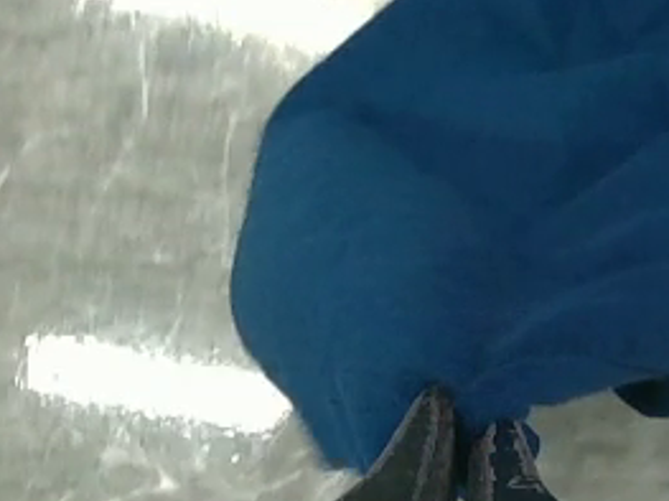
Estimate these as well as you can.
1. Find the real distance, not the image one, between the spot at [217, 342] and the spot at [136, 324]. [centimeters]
2.4
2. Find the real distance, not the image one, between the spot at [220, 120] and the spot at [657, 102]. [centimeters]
12.6
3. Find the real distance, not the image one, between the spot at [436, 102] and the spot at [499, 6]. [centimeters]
3.4
